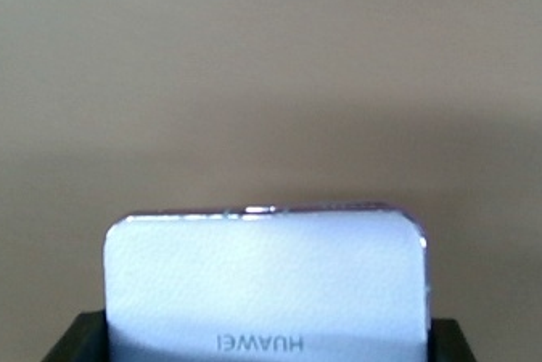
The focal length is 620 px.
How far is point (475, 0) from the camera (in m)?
0.24
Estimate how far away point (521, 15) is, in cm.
24.3
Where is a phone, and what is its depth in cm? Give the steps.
Pixel: (267, 327)
Edge pixels: (111, 356), (425, 349)
Apparent size = sqrt((425 - 111)**2 + (356 - 349)**2) = 314 px
Actual size ~ 7.1 cm
Distance from the camera = focal length * actual size / apparent size = 620 * 7.1 / 314 = 14.0 cm
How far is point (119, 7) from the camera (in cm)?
24.2
